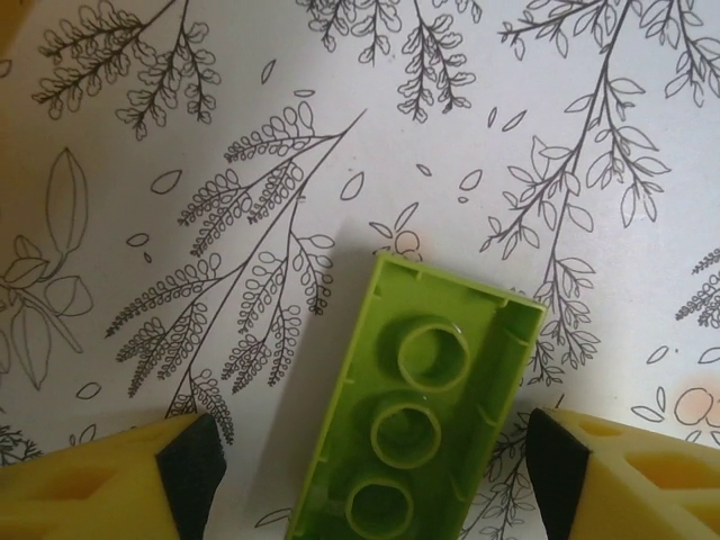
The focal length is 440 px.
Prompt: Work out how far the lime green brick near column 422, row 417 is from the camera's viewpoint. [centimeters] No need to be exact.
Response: 9

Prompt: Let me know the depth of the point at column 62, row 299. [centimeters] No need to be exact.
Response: 9

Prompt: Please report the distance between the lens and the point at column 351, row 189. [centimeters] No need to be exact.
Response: 9

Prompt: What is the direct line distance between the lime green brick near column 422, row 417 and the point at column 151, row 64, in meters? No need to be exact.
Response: 0.09

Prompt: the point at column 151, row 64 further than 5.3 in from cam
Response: No

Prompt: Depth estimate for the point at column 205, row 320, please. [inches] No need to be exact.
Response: 4

